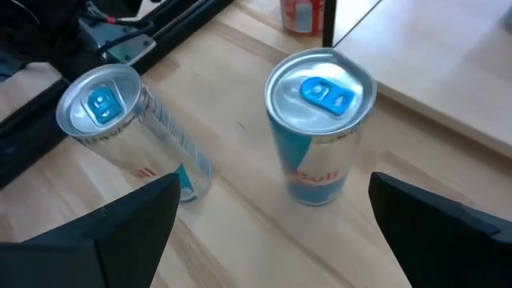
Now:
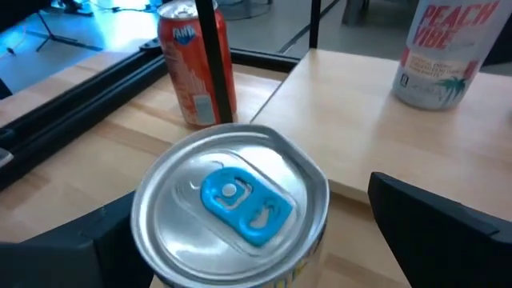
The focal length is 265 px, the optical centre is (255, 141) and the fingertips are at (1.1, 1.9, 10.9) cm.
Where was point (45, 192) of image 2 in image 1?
[178, 73]
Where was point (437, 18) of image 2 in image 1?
out of view
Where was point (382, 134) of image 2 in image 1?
[471, 60]
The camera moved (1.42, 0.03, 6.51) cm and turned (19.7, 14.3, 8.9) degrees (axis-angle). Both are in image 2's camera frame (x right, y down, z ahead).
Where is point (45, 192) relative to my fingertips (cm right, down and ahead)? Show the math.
Match in image 1: (178, 73)
Lens distortion: too large to triangulate
Estimated depth ≈ 25.7 cm
Right of the camera ≈ -20.8 cm
Down from the camera ≈ 5.0 cm
From the fingertips = (right, down, depth) - fingertips = (-20.8, 5.0, 25.7) - (1.1, 1.9, 10.9) = (-21.9, 3.1, 14.8) cm
Between the fingers? no
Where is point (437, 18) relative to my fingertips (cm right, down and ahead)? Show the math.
Match in image 1: out of view, so can't triangulate
Estimated depth ≈ 18.7 cm
Right of the camera ≈ 13.0 cm
Down from the camera ≈ -8.8 cm
From the fingertips = (right, down, depth) - fingertips = (13.0, -8.8, 18.7) - (1.1, 1.9, 10.9) = (11.9, -10.7, 7.8) cm
Between the fingers? no
